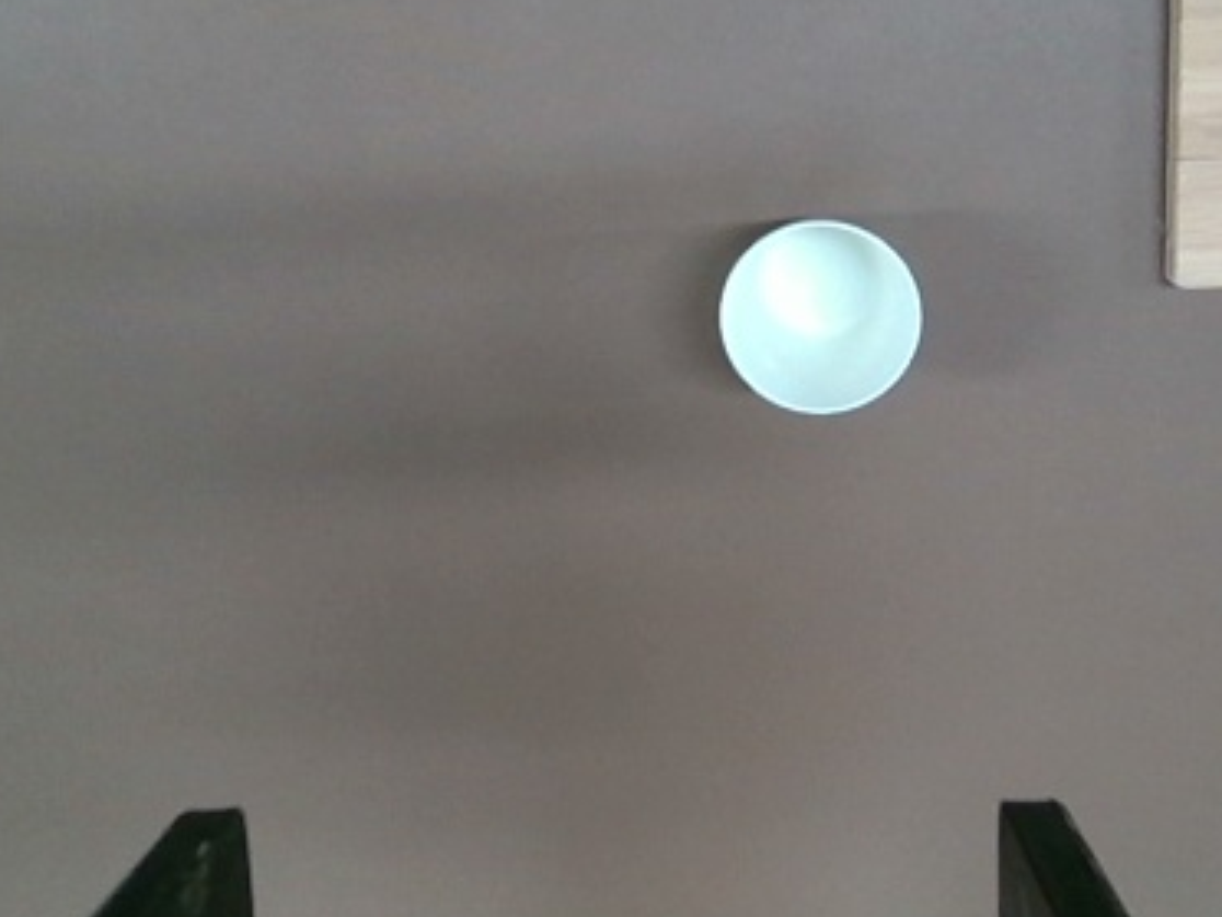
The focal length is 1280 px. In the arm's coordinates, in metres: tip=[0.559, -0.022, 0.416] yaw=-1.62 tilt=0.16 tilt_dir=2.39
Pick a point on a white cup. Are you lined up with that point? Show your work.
White cup: pixel (819, 304)
Spot straight below the gripper: (762, 293)
Error right in the image ≈ 0.023 m
Error up in the image ≈ -0.008 m
Image right, in the arm's axes = (cos(yaw), sin(yaw)) = (cos(-1.62), sin(-1.62)) = (-0.049, -0.999)
Image up, in the arm's axes = (-sin(yaw), cos(yaw)) = (0.999, -0.049)
Move = error right × image right + error up × image up = 0.023 × (-0.049, -0.999) + (-0.008) × (0.999, -0.049) = (-0.009, -0.023) m
Target = tip + move = (0.559, -0.022) + (-0.009, -0.023) = (0.550, -0.045) m
Distance to move = √((-0.009)² + (-0.023)²) = 0.025 m
Lined up (within 0.02 m)? 0.025 ≥ 0.02, so no
